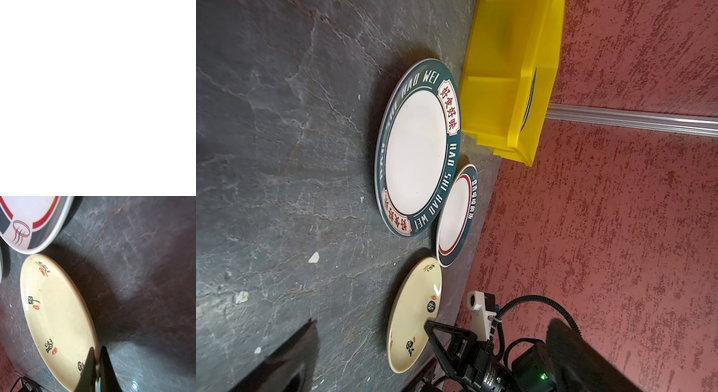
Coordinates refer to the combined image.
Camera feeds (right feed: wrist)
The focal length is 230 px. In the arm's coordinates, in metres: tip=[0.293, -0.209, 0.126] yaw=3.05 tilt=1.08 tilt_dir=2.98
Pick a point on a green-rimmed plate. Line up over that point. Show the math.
Green-rimmed plate: pixel (415, 148)
Going straight down, the gripper lands at: (259, 243)
Error right in the picture ≈ 0.170 m
Error up in the picture ≈ 0.007 m
Picture right, in the arm's axes = (cos(yaw), sin(yaw)) = (cos(3.05), sin(3.05)) = (-0.996, 0.091)
Picture up, in the arm's axes = (-sin(yaw), cos(yaw)) = (-0.091, -0.996)
Move = error right * picture right + error up * picture up = 0.170 * (-0.996, 0.091) + 0.007 * (-0.091, -0.996) = (-0.170, 0.008) m
Goal = tip + move = (0.293, -0.209) + (-0.170, 0.008) = (0.123, -0.201) m
Length of the move = sqrt((-0.170)^2 + 0.008^2) = 0.170 m
Lined up already (within 0.02 m)? 0.170 >= 0.02, so no
